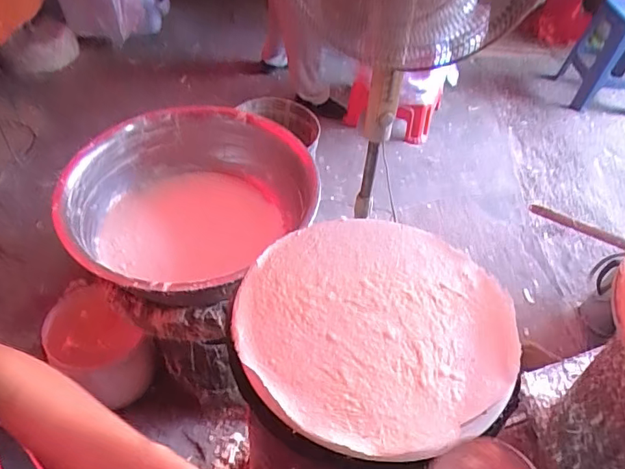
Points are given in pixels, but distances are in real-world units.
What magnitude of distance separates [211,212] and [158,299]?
13.45 inches

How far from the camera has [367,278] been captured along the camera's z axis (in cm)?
73.2

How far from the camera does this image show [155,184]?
4.114 feet

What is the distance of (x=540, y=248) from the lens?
6.907ft

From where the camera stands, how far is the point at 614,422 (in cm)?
78.8

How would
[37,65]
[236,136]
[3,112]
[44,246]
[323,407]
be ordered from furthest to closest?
[37,65]
[3,112]
[44,246]
[236,136]
[323,407]

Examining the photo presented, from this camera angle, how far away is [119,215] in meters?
1.175

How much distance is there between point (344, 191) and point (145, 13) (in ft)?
3.779

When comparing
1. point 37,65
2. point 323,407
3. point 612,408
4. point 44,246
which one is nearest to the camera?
point 323,407

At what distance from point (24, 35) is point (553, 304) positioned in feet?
8.645

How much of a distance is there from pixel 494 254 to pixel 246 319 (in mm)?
1603

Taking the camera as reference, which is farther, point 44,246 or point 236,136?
point 44,246

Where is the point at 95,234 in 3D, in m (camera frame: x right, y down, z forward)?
(-0.479, 0.001, 1.106)

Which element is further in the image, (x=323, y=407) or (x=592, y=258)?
(x=592, y=258)

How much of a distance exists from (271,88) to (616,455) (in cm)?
223.5

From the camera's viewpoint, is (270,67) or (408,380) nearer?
(408,380)

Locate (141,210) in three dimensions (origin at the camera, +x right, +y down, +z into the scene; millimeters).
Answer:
(-419, -58, 1225)

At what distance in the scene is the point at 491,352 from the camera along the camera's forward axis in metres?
0.659

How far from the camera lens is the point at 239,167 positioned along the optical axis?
1247 mm

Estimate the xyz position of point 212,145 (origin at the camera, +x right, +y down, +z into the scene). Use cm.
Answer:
(-24.4, -21.7, 122.4)

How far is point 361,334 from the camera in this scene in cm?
66.3

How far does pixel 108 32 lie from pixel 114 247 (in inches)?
58.99

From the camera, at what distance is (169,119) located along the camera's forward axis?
1160mm
